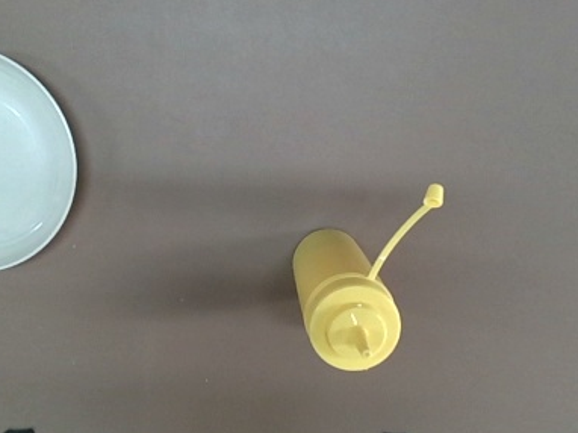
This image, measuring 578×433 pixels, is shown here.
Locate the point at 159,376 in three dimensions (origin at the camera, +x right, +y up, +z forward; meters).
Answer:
(-0.127, -0.157, 0.564)

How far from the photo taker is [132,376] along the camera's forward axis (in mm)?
563

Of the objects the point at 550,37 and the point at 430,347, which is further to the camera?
the point at 430,347

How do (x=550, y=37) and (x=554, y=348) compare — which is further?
(x=554, y=348)

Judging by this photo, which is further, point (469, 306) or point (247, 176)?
point (469, 306)

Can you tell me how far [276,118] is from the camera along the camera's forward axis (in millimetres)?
521

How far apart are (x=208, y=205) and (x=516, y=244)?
28.9 cm

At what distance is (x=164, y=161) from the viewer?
1.714 feet

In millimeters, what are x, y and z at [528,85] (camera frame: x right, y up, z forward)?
(209, 114, 527)

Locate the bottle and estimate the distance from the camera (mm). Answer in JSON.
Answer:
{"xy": [347, 308], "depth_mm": 382}

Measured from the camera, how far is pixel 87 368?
559mm

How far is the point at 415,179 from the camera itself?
53.8 cm

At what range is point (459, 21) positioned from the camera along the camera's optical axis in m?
0.513

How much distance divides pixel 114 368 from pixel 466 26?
0.451 metres

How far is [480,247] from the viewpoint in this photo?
555 millimetres

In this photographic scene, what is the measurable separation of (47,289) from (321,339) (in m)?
0.293

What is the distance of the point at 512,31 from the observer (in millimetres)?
517

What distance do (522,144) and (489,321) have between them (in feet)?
0.556
